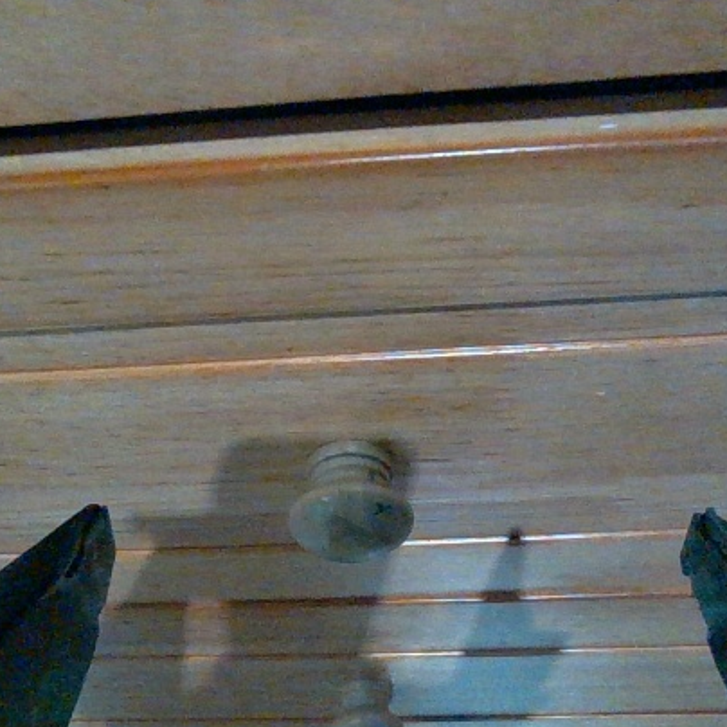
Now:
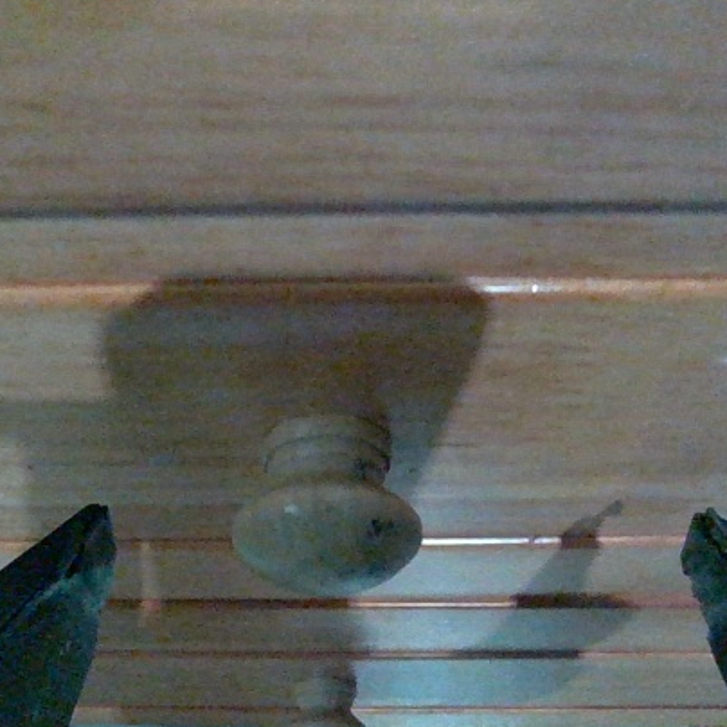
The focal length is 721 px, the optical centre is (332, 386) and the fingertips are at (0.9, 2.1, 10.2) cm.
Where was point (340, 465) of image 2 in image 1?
[357, 473]
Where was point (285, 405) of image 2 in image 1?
[321, 436]
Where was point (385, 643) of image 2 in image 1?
[417, 638]
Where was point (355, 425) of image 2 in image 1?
[367, 447]
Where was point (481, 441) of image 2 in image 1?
[454, 457]
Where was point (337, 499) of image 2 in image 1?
[354, 491]
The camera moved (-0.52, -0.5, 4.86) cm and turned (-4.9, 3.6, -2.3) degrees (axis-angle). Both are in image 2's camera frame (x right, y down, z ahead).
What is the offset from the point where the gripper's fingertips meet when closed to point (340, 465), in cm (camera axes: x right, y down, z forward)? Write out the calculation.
Same point in image 1: (357, 473)
Lens distortion: small
Corrected for the turn = (357, 473) rotated by (4.9, -3.6, 2.3) degrees = (309, 411)
Disparity in y = 411 - 465 = -54 px
Pixels from centre = 411 - 386 = 25 px
Depth = (focal length * move down - pixels from centre * move ahead) / disparity = (721 * (-0.5) - 25 * 4.86) / (-54) = (-360.5 - 121.5) / (-54) = -482 / (-54) = 8.9 cm
Right of the camera = (x - centre x) * depth / focal length = (340 - 332) * 8.9 / 721 = 0.1 cm
Down from the camera = (y - centre y) * depth / focal length = (465 - 386) * 8.9 / 721 = 1.0 cm
From the fingertips = (right, down, depth) - fingertips = (0.1, 1.0, 8.9) - (0.9, 2.1, 10.2) = (-0.8, -1.1, -1.3) cm
Is that point where the fingertips would close? maybe
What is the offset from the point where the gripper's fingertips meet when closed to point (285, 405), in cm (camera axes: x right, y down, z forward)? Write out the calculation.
Same point in image 1: (321, 436)
Lens distortion: small
Corrected for the turn = (321, 436) rotated by (4.9, -3.6, 2.3) degrees = (275, 373)
Disparity in y = 373 - 405 = -32 px
Pixels from centre = 373 - 386 = -13 px
Depth = (focal length * move down - pixels from centre * move ahead) / disparity = (721 * (-0.5) - (-13) * 4.86) / (-32) = (-360.5 - (-63.18)) / (-32) = -297.32 / (-32) = 9.3 cm
Right of the camera = (x - centre x) * depth / focal length = (285 - 332) * 9.3 / 721 = -0.6 cm
Down from the camera = (y - centre y) * depth / focal length = (405 - 386) * 9.3 / 721 = 0.2 cm
From the fingertips = (right, down, depth) - fingertips = (-0.6, 0.2, 9.3) - (0.9, 2.1, 10.2) = (-1.5, -1.9, -0.9) cm
Is that point where the fingertips would close? no
